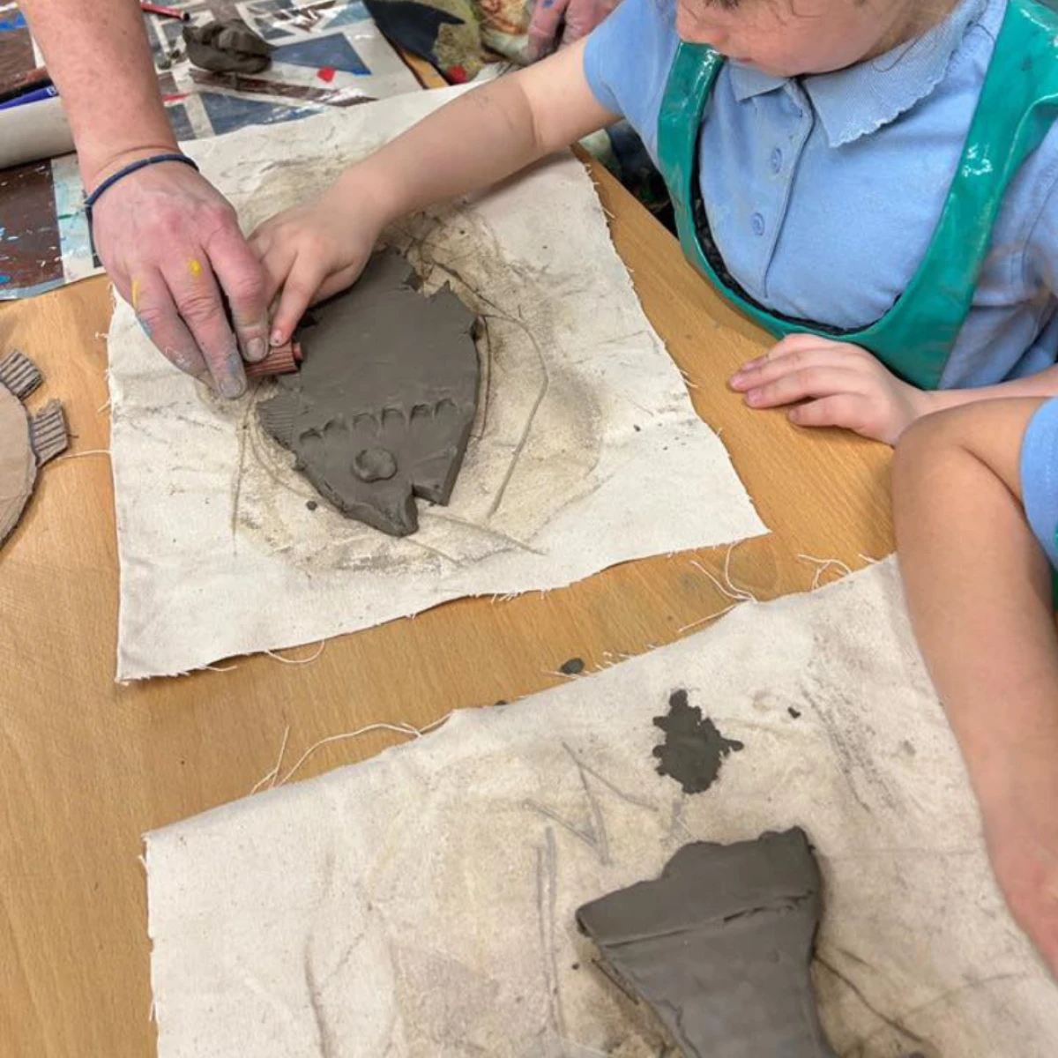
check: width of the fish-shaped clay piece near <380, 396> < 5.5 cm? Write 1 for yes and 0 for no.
0
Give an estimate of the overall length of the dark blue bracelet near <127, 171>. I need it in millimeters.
71 mm
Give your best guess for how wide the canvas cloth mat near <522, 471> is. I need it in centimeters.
36.4 cm
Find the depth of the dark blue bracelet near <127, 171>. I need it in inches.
39.0 in
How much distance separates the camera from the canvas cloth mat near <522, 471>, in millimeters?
969 mm
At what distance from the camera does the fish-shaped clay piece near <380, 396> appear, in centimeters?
98.7 cm
